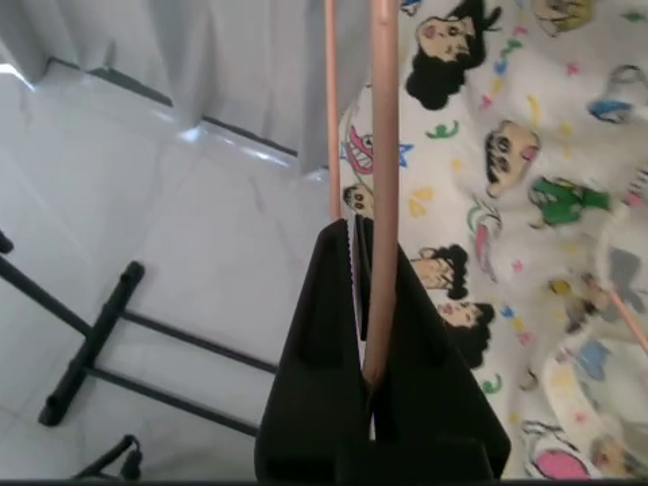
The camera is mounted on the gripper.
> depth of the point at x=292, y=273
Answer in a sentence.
Relative to the camera, the point at x=292, y=273 sits at a depth of 116 cm.
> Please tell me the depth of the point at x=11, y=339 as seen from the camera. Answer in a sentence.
The range from the camera to the point at x=11, y=339 is 100 cm.
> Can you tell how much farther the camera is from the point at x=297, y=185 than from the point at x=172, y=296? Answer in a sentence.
Depth-wise, the point at x=297, y=185 exceeds the point at x=172, y=296 by 19 cm.
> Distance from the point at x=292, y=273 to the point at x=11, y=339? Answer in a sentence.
In the real scene, the point at x=11, y=339 and the point at x=292, y=273 are separated by 69 cm, point to point.
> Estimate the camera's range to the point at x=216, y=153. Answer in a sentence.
Looking through the camera, the point at x=216, y=153 is about 130 cm away.
